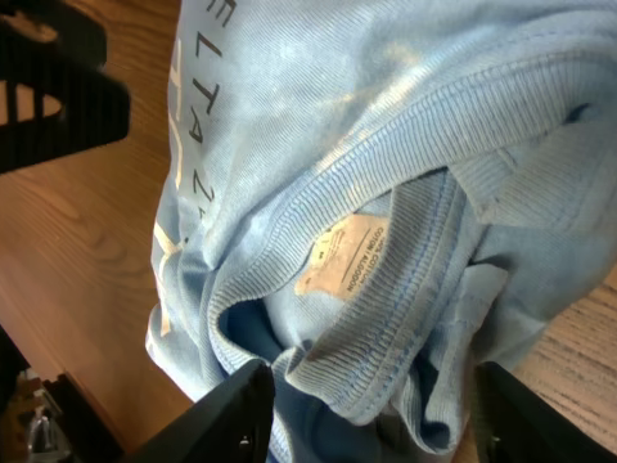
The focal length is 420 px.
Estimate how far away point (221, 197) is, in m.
0.150
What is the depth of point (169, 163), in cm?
24.1
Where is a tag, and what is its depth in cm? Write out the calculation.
Position in the image: (346, 251)
Endpoints: (328, 292), (363, 215)
Apparent span = sqrt((363 - 328)^2 + (292 - 215)^2) = 85 px
True span: about 2.6 cm
Depth = focal length * true span / apparent span = 420 * 2.6 / 85 = 12.8 cm
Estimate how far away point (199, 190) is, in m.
0.161
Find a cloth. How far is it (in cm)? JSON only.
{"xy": [546, 127], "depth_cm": 9.5}
